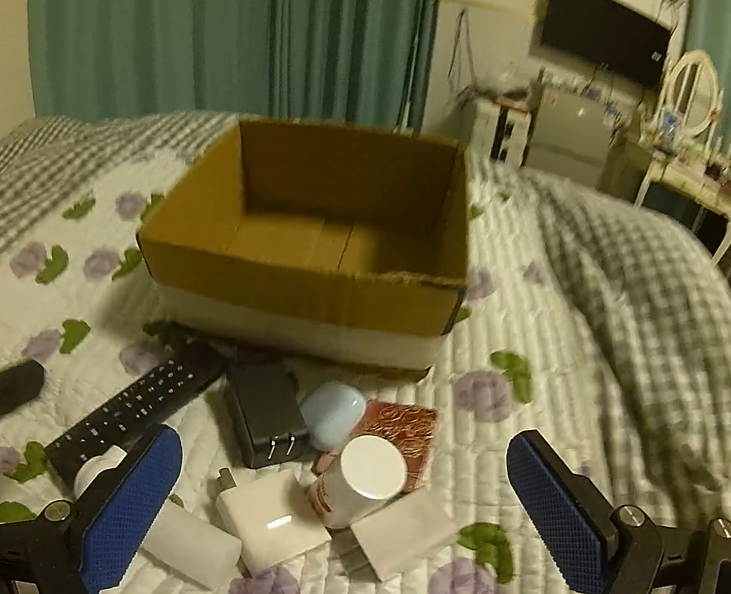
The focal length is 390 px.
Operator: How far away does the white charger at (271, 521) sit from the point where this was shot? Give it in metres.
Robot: 0.184 m
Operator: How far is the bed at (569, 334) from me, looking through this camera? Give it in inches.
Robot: 12.0 in
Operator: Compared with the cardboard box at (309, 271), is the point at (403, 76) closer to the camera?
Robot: no
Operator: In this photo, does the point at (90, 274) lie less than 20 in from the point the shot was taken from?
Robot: yes
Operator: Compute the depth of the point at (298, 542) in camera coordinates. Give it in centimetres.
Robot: 18.2 cm
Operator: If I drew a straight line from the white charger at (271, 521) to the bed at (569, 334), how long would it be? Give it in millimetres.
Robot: 273 mm
